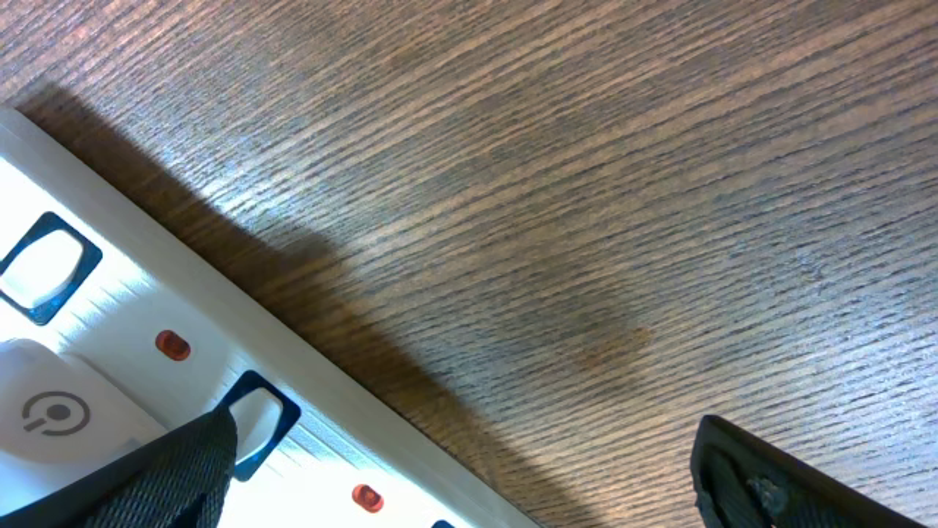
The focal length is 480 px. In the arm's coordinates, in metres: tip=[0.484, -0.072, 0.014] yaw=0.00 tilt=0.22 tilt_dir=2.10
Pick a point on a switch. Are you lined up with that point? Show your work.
Switch: pixel (37, 276)
Spot straight below the gripper: (475, 379)
Gap right in the image ≈ -0.090 m
Gap up in the image ≈ 0.029 m
Image right, in the arm's axes = (cos(yaw), sin(yaw)) = (cos(0.00), sin(0.00)) = (1.000, 0.000)
Image up, in the arm's axes = (-sin(yaw), cos(yaw)) = (0.000, 1.000)
Move = gap right × image right + gap up × image up = -0.090 × (1.000, 0.000) + 0.029 × (0.000, 1.000) = (-0.090, 0.029) m
Target = tip + move = (0.484, -0.072) + (-0.090, 0.029) = (0.394, -0.043) m
Distance to move = √((-0.090)² + 0.029²) = 0.095 m
Lined up (within 0.02 m)? 0.095 ≥ 0.02, so no
